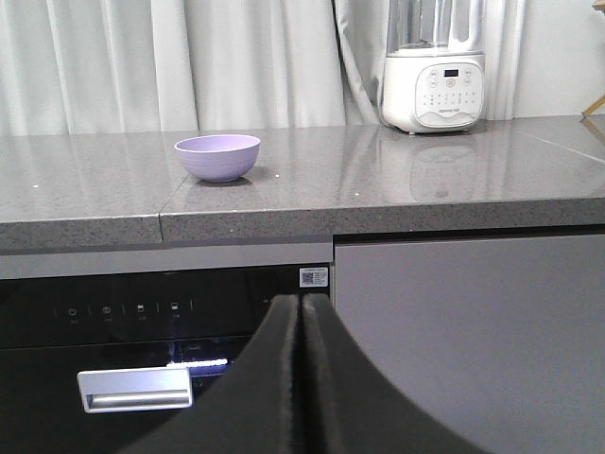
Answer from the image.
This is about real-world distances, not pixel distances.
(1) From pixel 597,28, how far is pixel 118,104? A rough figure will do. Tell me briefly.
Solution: Close to 1.20 metres.
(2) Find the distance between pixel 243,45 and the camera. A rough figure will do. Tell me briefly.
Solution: It's about 1.15 metres away.
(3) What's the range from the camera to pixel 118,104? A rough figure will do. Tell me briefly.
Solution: I'd say 1.19 metres.
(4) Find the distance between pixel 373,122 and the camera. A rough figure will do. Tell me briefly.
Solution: It's about 1.22 metres away.
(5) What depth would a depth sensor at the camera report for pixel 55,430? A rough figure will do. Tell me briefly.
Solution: Maybe 0.73 metres.
